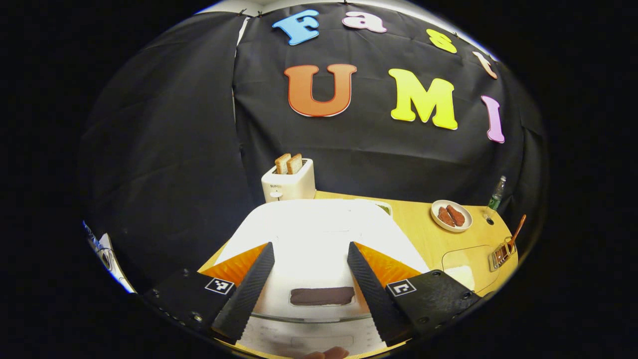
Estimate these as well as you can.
Estimate depth: the point at (x=394, y=163). I need it in centimeters. Number only.
Answer: 65.1
Estimate depth: the point at (x=261, y=84). I need it in centimeters. Number only.
Answer: 57.7
Estimate depth: the point at (x=240, y=282). I need it in centimeters. Number only.
Answer: 7.5
Estimate depth: the point at (x=408, y=229). I need it in centimeters. Number only.
Answer: 42.4
Estimate depth: the point at (x=358, y=251). I need it in centimeters. Number only.
Answer: 13.4
Estimate depth: the point at (x=327, y=167). I need it in centimeters. Number only.
Answer: 71.8
